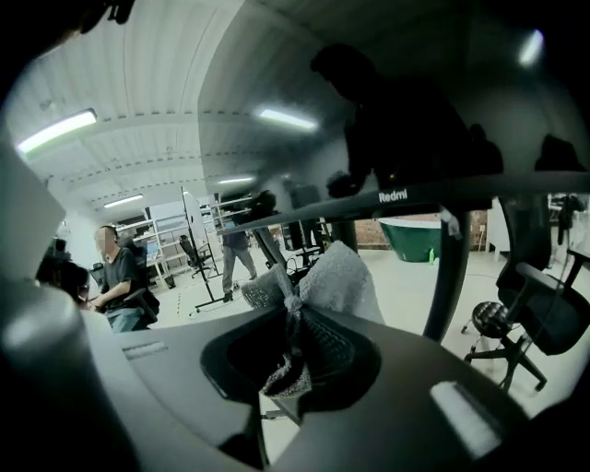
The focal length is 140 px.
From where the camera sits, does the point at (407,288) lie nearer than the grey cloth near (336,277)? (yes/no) No
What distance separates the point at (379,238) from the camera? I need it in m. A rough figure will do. 2.66 meters
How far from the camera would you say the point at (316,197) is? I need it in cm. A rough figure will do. 13 centimeters
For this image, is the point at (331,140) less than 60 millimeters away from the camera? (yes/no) No
